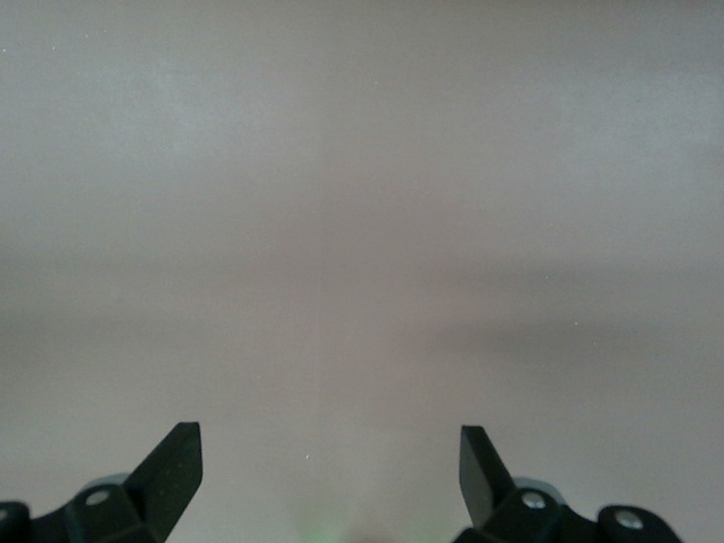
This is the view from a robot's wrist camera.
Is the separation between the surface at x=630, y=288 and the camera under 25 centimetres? no
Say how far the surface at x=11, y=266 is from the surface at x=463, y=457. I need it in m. 0.667 metres
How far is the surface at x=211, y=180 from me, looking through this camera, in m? 0.559 metres
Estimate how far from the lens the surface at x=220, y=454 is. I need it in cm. 64.5 centimetres
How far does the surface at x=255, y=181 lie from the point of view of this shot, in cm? 55.9 centimetres
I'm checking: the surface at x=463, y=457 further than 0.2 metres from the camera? no
